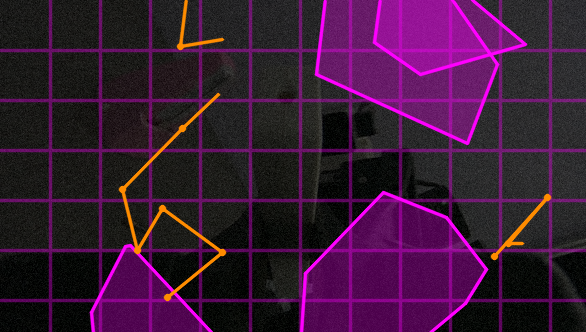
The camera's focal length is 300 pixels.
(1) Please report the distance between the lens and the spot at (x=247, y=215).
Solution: around 11.6 cm
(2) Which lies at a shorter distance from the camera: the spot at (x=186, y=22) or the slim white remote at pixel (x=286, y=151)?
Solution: the slim white remote at pixel (x=286, y=151)
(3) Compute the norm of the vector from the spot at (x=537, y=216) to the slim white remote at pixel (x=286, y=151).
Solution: around 92.7 cm
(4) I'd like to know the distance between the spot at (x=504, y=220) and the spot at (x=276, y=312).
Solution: around 62.0 cm
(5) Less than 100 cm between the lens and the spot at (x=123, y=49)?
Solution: yes
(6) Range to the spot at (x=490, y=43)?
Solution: around 65.3 cm
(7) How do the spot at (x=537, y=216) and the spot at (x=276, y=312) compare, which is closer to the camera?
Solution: the spot at (x=276, y=312)
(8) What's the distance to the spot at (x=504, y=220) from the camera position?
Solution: around 76.5 cm
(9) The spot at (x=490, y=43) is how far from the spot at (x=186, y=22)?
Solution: around 69.4 cm
